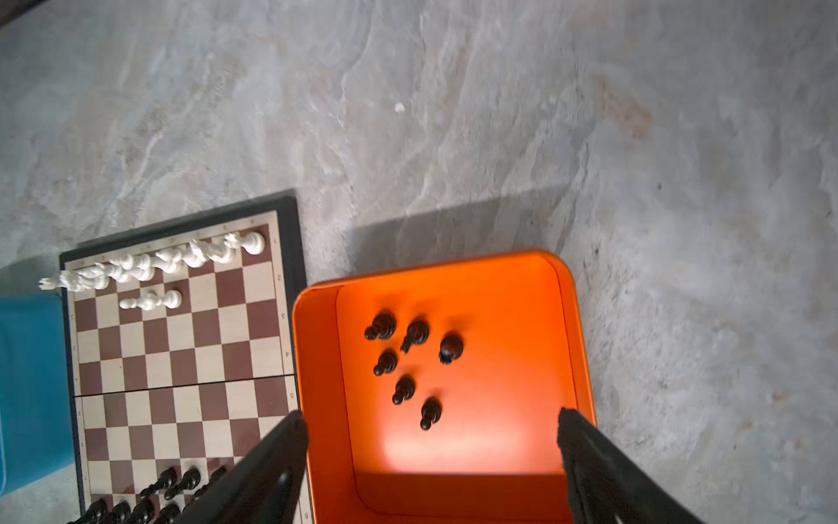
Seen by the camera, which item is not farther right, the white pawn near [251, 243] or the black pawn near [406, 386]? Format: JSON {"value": "the white pawn"}
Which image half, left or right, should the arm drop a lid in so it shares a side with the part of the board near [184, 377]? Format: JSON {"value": "left"}
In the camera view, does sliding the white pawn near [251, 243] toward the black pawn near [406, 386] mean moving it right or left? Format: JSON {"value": "right"}
